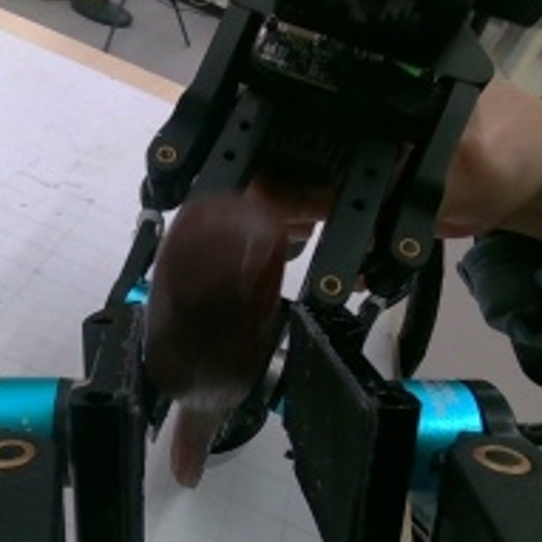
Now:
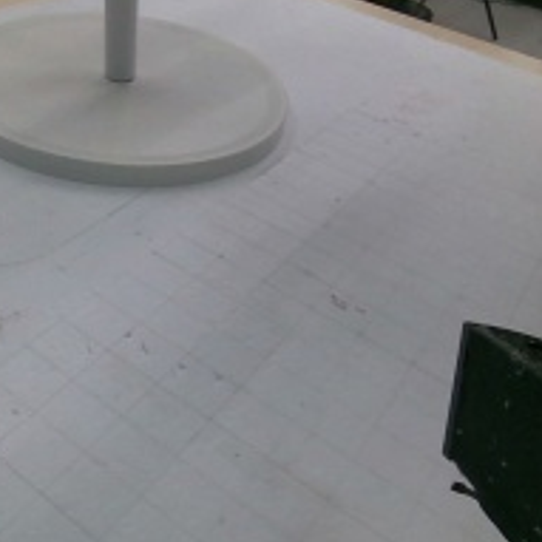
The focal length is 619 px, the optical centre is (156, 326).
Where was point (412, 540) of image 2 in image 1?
out of view
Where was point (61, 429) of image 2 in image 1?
out of view
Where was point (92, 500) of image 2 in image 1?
out of view
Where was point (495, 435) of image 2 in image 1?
on the gripper
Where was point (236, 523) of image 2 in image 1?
out of view
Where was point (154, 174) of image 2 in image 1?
out of view
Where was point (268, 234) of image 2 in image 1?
out of view
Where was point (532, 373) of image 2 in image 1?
on the gripper
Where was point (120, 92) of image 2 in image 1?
out of view
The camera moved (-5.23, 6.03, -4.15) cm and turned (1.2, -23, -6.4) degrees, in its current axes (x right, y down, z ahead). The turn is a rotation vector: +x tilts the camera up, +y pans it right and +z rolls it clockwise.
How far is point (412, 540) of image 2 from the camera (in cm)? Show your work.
Same point in image 1: out of view, so can't triangulate
Depth by eye: about 19.3 cm
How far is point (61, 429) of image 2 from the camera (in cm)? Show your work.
Same point in image 1: out of view, so can't triangulate
Depth by eye: about 20.8 cm
